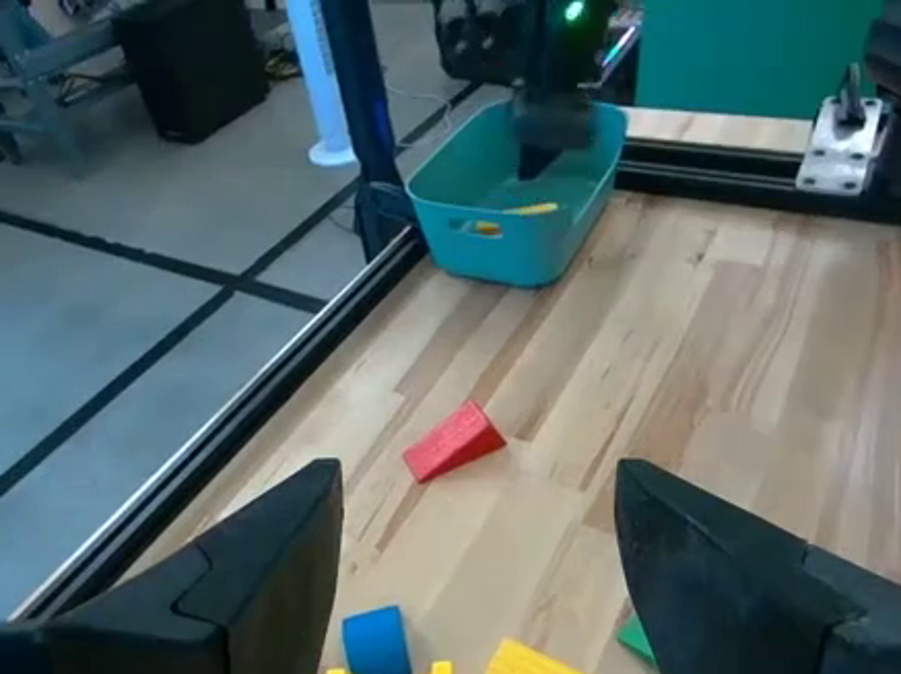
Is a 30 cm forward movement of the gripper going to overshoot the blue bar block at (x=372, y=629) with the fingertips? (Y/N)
Y
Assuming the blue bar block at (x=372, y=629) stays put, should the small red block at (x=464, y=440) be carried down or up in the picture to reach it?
down
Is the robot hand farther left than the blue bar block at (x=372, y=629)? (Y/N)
N
